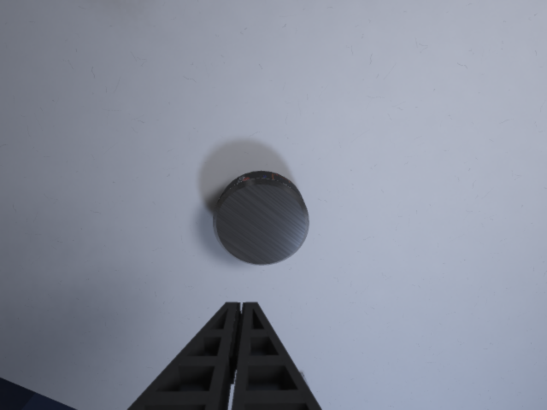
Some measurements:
(1) The spot at (448, 266) and the spot at (255, 24): which of them is farther from the lens?
Solution: the spot at (448, 266)
(2) What's the distance from my viewpoint to the can located at (261, 219) (metres)? Round it.
Solution: about 0.21 m
(3) What's the camera depth reading for the spot at (132, 109) (metres)? Round it.
Solution: about 0.20 m
